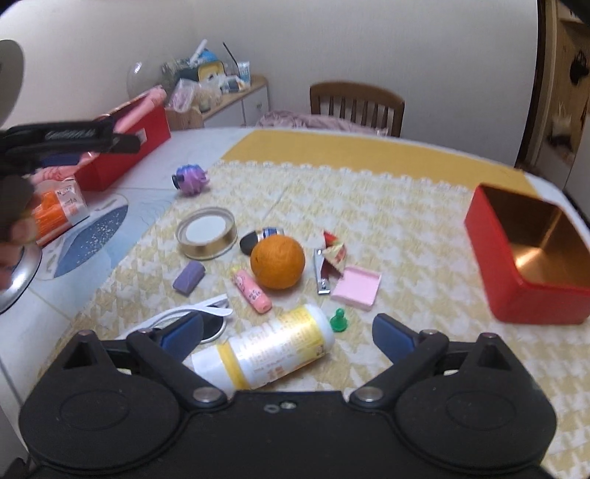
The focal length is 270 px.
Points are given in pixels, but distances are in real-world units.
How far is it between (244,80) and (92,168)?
0.78m

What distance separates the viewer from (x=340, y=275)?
0.940 ft

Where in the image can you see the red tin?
(531, 254)

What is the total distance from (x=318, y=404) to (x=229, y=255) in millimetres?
280

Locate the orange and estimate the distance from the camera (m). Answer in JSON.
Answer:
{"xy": [277, 262], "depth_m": 0.249}

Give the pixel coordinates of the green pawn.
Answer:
(337, 320)

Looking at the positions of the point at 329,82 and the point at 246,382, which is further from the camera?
the point at 329,82

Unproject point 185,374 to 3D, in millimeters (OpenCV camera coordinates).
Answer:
(-27, 32, 63)

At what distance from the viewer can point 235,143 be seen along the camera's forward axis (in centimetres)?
58.0

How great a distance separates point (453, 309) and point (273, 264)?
0.625ft

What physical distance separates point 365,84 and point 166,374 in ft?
3.91

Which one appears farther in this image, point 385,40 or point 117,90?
point 385,40

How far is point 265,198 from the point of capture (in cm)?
40.4

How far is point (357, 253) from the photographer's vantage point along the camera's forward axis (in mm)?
312

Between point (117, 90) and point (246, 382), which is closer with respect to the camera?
point (246, 382)

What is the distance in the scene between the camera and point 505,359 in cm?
6.3

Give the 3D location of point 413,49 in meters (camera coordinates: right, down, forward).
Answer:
(0.523, -0.856, 0.834)

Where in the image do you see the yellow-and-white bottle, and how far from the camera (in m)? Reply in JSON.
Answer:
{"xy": [266, 352], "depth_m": 0.186}

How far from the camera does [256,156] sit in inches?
20.37

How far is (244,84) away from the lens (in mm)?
963

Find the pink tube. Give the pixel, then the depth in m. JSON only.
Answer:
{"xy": [253, 291], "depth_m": 0.261}

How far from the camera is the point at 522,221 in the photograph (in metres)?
0.31
